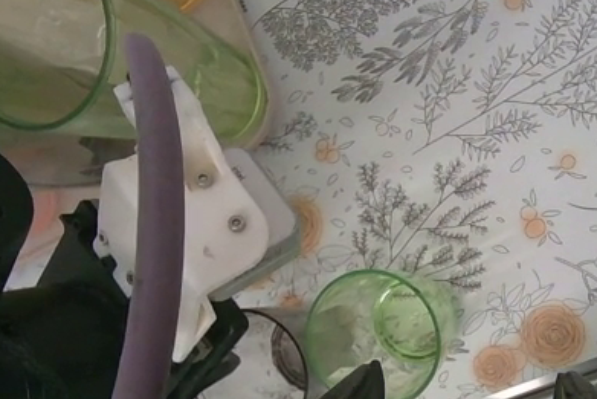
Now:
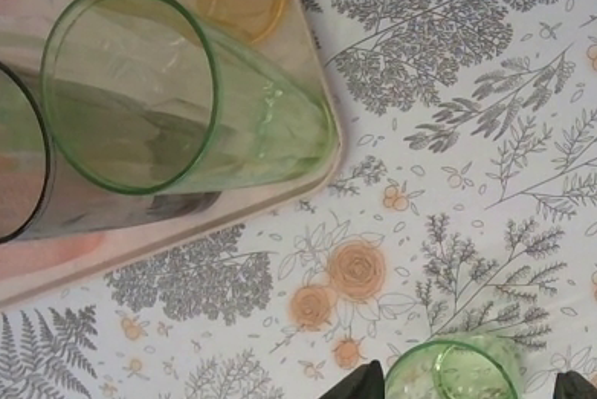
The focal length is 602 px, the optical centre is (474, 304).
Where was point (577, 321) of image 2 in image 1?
[510, 258]
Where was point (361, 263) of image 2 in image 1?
[299, 218]
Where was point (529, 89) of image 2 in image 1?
[446, 32]
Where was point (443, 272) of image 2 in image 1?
[377, 220]
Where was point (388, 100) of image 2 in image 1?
[314, 55]
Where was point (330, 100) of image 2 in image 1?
[258, 59]
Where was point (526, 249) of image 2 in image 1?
[454, 191]
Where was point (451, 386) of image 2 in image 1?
[392, 333]
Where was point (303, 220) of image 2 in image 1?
hidden
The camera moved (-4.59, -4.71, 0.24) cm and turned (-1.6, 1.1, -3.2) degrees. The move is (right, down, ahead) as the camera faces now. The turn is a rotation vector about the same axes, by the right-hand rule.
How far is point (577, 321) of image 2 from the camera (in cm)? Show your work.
Same point in image 1: (510, 258)
Lens distortion: small
Without the rotation = (510, 258) rotated by (1.6, -1.1, 3.2) degrees = (501, 243)
Shift in y = 243 - 321 = -78 px
Pixels from centre = 243 - 304 = -61 px
Depth = (focal length × move down - pixels from centre × move ahead) / shift = (602 × (-4.71) - (-61) × 0.24) / (-78) = (-2835.42 - (-14.64)) / (-78) = -2820.78 / (-78) = 36.2 cm
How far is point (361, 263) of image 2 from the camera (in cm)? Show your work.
Same point in image 1: (299, 218)
Lens distortion: small
Without the rotation = (299, 218) rotated by (1.6, -1.1, 3.2) degrees = (291, 190)
Shift in y = 190 - 263 = -73 px
Pixels from centre = 190 - 304 = -114 px
Depth = (focal length × move down - pixels from centre × move ahead) / shift = (602 × (-4.71) - (-114) × 0.24) / (-73) = (-2835.42 - (-27.36)) / (-73) = -2808.06 / (-73) = 38.5 cm
